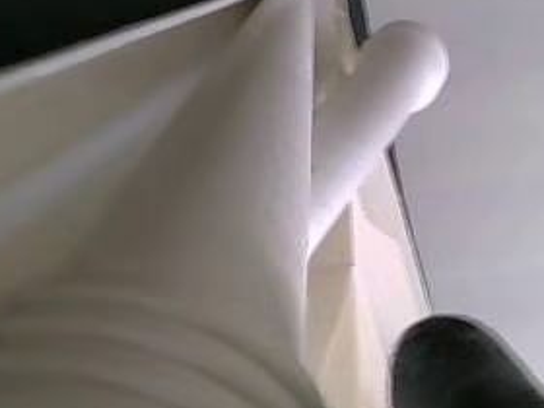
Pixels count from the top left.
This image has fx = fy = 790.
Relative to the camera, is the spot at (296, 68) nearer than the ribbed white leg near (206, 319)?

no

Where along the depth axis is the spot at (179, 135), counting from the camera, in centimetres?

~7.3 centimetres

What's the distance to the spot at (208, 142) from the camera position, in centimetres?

~6.8 centimetres

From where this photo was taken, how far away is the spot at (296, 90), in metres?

~0.086 metres

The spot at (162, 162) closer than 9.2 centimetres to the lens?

yes

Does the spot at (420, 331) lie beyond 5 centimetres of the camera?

yes

